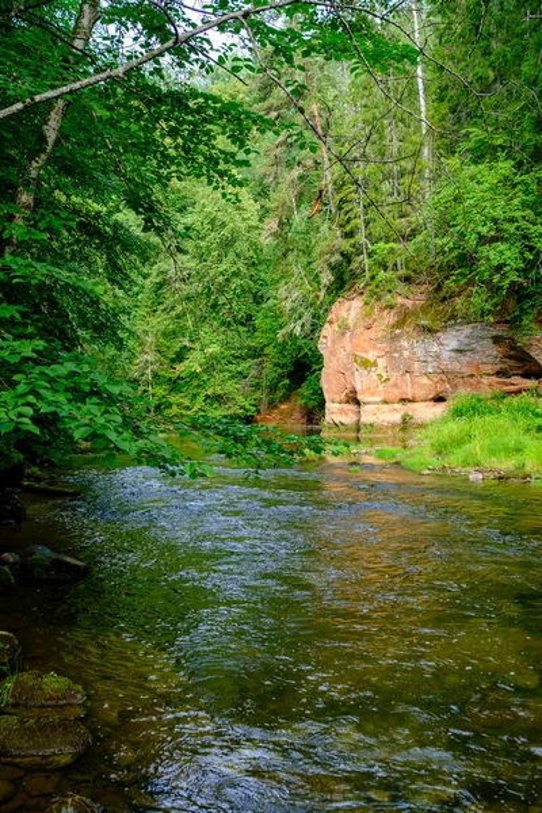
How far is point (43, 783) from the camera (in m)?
3.027
